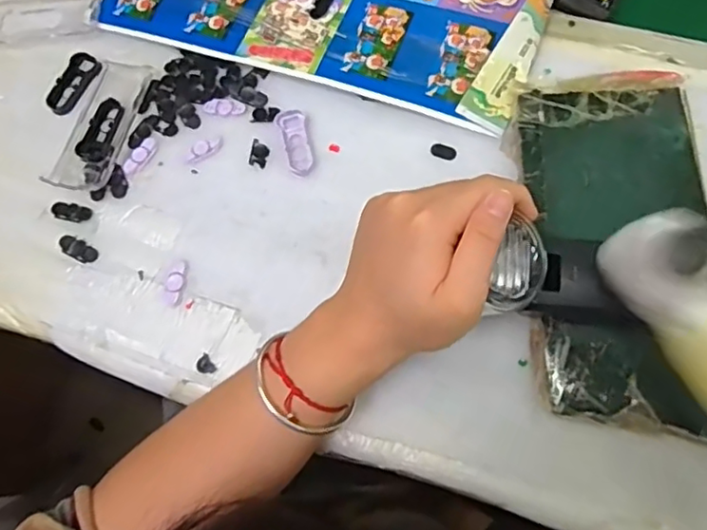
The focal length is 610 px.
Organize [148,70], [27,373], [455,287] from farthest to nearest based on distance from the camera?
[27,373] > [148,70] > [455,287]

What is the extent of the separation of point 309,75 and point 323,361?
221 mm

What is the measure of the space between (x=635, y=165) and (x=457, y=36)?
161 millimetres

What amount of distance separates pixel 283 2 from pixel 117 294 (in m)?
0.251

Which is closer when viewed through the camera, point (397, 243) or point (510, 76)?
point (397, 243)

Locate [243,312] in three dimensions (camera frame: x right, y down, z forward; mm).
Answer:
(-69, 29, 402)

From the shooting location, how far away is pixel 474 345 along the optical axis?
384 millimetres

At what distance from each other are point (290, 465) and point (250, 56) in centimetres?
28.6

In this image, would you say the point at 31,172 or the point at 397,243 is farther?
the point at 31,172

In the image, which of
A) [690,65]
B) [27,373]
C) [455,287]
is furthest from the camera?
[27,373]

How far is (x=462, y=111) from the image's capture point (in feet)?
1.365

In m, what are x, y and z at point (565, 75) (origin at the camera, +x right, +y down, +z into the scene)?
(0.155, -0.138, 0.419)

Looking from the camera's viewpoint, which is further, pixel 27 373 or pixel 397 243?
pixel 27 373

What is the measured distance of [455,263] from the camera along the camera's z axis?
282 mm

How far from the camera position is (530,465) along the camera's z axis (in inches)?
14.09

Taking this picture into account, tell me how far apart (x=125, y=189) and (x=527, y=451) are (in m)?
0.316

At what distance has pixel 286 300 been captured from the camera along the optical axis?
1.303 feet

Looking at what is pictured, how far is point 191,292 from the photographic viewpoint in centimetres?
40.8

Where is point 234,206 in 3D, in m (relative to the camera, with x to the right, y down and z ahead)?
(-0.081, -0.042, 0.421)

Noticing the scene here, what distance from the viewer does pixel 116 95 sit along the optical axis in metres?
0.449

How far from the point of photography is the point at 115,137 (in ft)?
1.452

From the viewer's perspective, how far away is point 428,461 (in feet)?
1.198

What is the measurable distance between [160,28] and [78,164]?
0.124 metres
